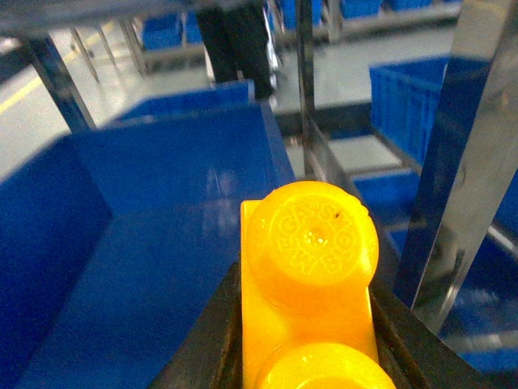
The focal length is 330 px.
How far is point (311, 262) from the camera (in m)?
0.066
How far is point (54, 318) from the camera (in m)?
0.434
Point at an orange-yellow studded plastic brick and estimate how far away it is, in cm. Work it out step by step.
Pixel: (310, 238)
Opposite edges: (242, 287), (368, 284)
Apparent size = sqrt((368 - 242)^2 + (287 - 284)^2) = 126 px
True size ≈ 2.8 cm
Distance = focal length * true size / apparent size = 330 * 2.8 / 126 = 7.3 cm
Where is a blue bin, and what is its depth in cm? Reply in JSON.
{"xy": [119, 219], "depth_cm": 60.5}
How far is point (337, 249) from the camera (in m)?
0.067
